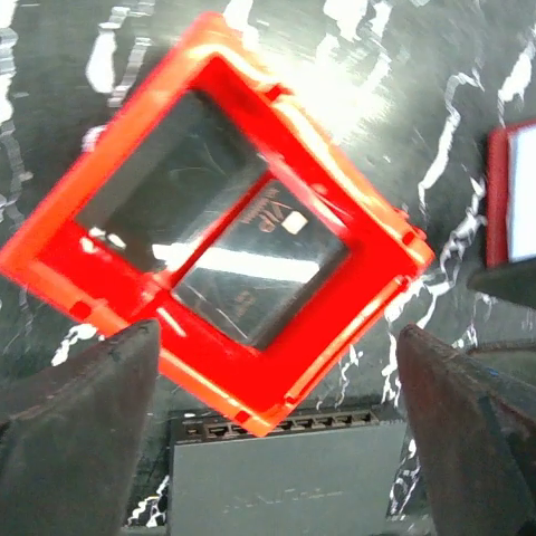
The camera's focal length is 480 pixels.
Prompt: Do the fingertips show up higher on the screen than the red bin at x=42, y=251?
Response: No.

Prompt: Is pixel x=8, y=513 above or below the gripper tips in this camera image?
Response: Below.

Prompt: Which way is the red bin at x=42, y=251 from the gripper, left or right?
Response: Left!

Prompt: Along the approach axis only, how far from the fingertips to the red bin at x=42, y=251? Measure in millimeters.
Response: 42 millimeters forward.

